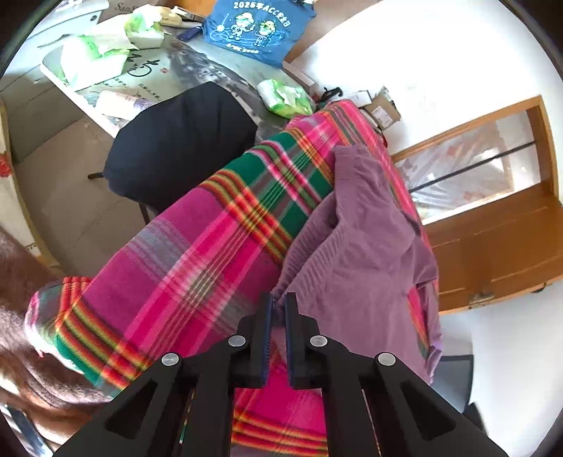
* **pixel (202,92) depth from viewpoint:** 27cm
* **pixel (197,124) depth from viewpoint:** 26cm
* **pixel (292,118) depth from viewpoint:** 46cm
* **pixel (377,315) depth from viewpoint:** 24cm
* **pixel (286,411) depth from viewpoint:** 14cm
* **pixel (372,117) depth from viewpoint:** 106cm
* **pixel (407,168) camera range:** 152cm
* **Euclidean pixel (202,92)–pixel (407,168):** 177cm
